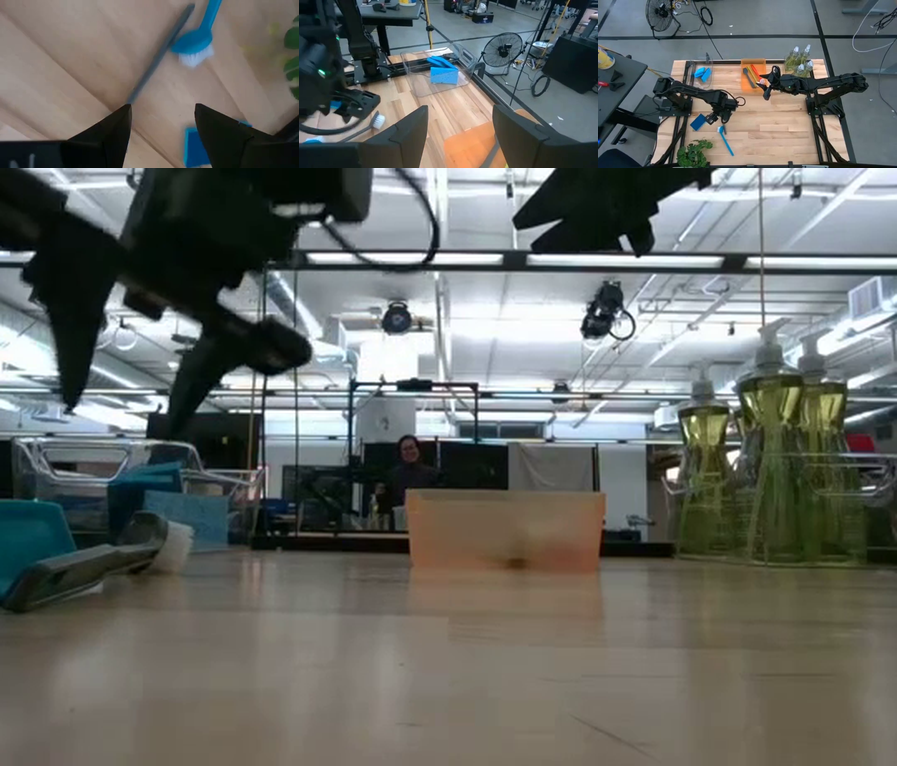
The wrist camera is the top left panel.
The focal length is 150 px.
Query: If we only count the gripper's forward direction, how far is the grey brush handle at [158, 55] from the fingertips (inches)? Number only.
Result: 3.5
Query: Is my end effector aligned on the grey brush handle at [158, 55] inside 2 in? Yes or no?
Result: Yes.
